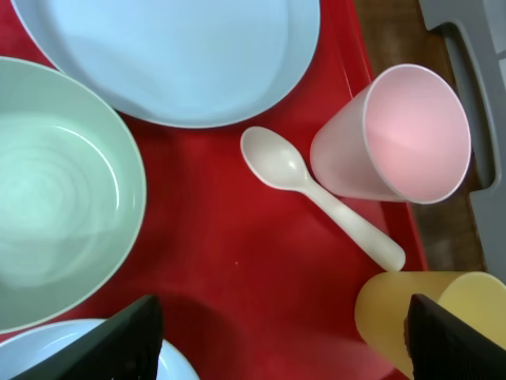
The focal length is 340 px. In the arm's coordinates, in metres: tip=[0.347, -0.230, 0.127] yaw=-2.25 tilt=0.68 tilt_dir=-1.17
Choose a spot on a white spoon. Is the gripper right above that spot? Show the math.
White spoon: at (320, 195)
Spot straight below the gripper: (212, 268)
Error right in the picture ~ 0.073 m
Error up in the picture ~ 0.050 m
Picture right, in the arm's axes = (cos(yaw), sin(yaw)) = (cos(-2.25), sin(-2.25)) = (-0.628, -0.778)
Picture up, in the arm's axes = (-sin(yaw), cos(yaw)) = (0.778, -0.628)
Move = error right * picture right + error up * picture up = 0.073 * (-0.628, -0.778) + 0.050 * (0.778, -0.628) = (-0.007, -0.088) m
Goal = tip + move = (0.347, -0.230) + (-0.007, -0.088) = (0.340, -0.318) m
Distance to move = sqrt((-0.007)**2 + (-0.088)**2) = 0.088 m
Lined up (within 0.02 m)? 0.088 >= 0.02, so no
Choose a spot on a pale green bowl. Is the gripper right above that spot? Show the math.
Pale green bowl: at (25, 201)
Spot straight below the gripper: (212, 268)
Error right in the picture ~ -0.103 m
Error up in the picture ~ 0.039 m
Picture right, in the arm's axes = (cos(yaw), sin(yaw)) = (cos(-2.25), sin(-2.25)) = (-0.628, -0.778)
Picture up, in the arm's axes = (-sin(yaw), cos(yaw)) = (0.778, -0.628)
Move = error right * picture right + error up * picture up = -0.103 * (-0.628, -0.778) + 0.039 * (0.778, -0.628) = (0.095, 0.056) m
Goal = tip + move = (0.347, -0.230) + (0.095, 0.056) = (0.442, -0.174) m
Distance to move = sqrt(0.095**2 + 0.056**2) = 0.110 m
Lined up (within 0.02 m)? 0.110 >= 0.02, so no
